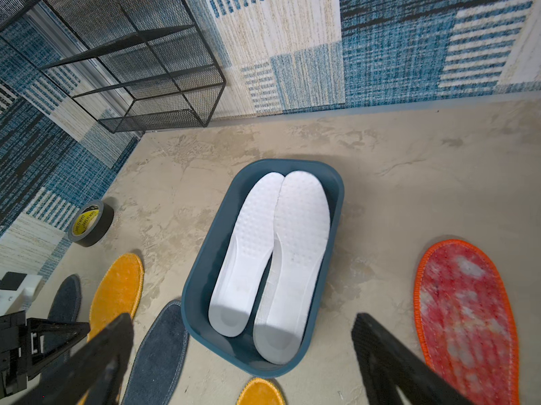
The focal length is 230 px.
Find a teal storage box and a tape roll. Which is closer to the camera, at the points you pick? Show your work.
Teal storage box: at (233, 355), depth ≈ 24.4 cm
Tape roll: at (91, 222), depth ≈ 55.7 cm
Depths: 24.4 < 55.7
Closer to the camera: teal storage box
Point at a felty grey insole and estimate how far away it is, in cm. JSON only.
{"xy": [163, 348], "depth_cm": 33.0}
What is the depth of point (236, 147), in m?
0.504
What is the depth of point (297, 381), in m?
0.255
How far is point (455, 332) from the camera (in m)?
0.219
